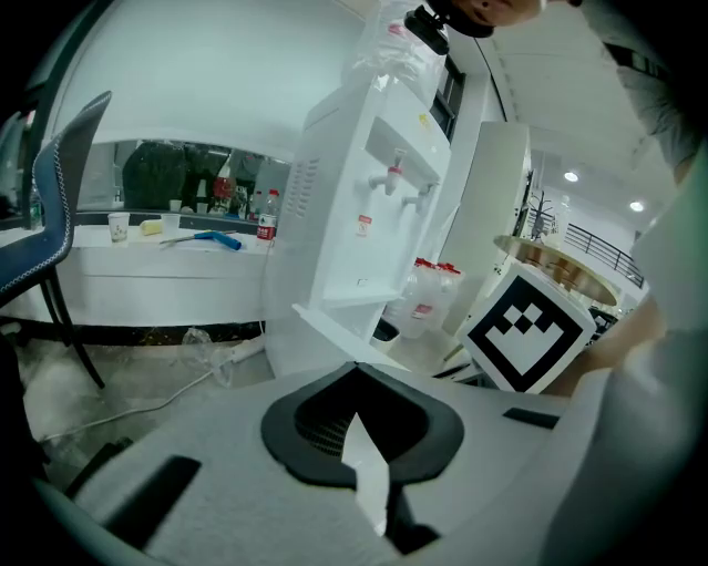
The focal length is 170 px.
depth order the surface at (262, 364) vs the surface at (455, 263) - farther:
surface at (455, 263)
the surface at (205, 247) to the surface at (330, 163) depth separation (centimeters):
18
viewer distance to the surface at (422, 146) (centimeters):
27
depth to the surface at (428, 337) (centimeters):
112
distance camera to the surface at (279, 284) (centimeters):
41
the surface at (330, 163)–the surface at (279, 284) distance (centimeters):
31
